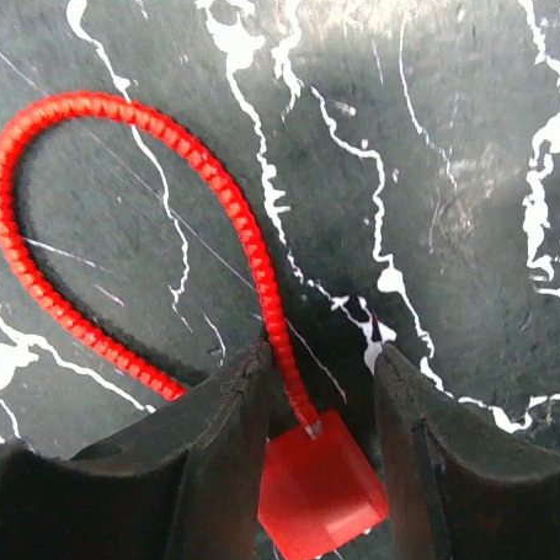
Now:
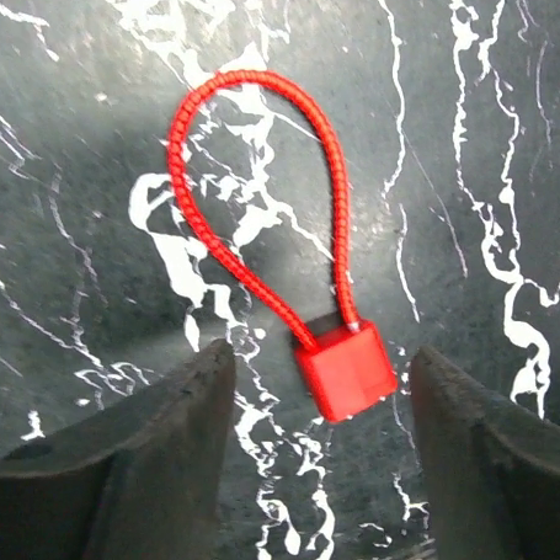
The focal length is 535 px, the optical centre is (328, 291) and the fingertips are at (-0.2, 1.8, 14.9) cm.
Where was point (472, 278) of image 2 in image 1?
[358, 406]
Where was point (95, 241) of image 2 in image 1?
out of view
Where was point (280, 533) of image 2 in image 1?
out of view
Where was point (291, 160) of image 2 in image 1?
[20, 280]
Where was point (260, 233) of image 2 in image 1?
[16, 373]
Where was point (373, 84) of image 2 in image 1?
[105, 155]
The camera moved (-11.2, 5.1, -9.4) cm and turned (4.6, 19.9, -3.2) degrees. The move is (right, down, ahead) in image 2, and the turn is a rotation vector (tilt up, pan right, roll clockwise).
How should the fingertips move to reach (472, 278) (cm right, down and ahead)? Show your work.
Same point in image 1: (358, 406)
Lens distortion: small
Corrected for the turn = (358, 406) rotated by (-4.6, -19.9, 3.2) degrees = (158, 455)
Parallax in x = 158 - 472 = -314 px
Pixels from centre = 158 - 328 = -170 px
Depth = (focal length * move right - pixels from centre * move ahead) / parallax = (535 * (-11.2) - (-170) * (-9.4)) / (-314) = (-5992 - 1598) / (-314) = -7590 / (-314) = 24.2 cm
Right of the camera = (x - centre x) * depth / focal length = (472 - 328) * 24.2 / 535 = 6.5 cm
Down from the camera = (y - centre y) * depth / focal length = (278 - 291) * 24.2 / 535 = -0.6 cm
Offset = (right, down, depth) - fingertips = (6.5, -0.6, 24.2) - (-0.2, 1.8, 14.9) = (6.7, -2.4, 9.3) cm
If I closed now, would that point be between the fingertips? no
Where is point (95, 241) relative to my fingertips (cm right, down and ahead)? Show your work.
Same point in image 1: out of view, so can't triangulate
Depth ~ 18.8 cm
Right of the camera = (x - centre x) * depth / focal length = (95 - 328) * 18.8 / 535 = -8.2 cm
Down from the camera = (y - centre y) * depth / focal length = (241 - 291) * 18.8 / 535 = -1.8 cm
Offset = (right, down, depth) - fingertips = (-8.2, -1.8, 18.8) - (-0.2, 1.8, 14.9) = (-8.0, -3.6, 3.9) cm
If I closed now, would that point be between the fingertips? no
